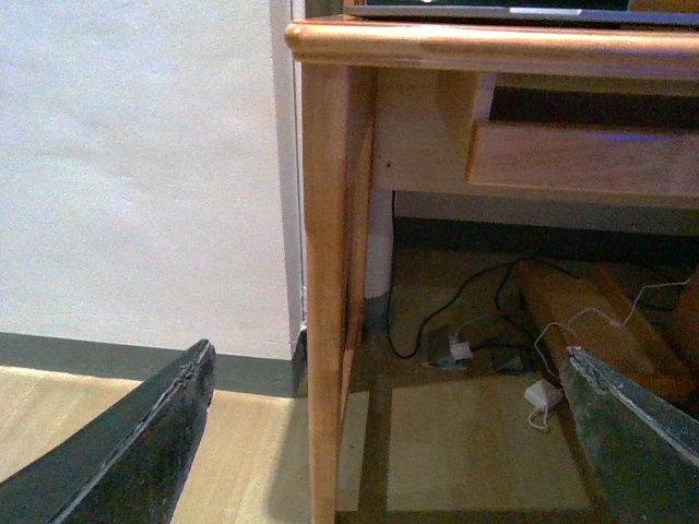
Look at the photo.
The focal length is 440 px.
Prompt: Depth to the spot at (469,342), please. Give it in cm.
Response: 118.5

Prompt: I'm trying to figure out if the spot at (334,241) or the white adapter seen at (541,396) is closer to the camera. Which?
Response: spot at (334,241)

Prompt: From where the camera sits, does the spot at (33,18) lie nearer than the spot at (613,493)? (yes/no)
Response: No.

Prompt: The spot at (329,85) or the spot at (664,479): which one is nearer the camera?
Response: spot at (664,479)

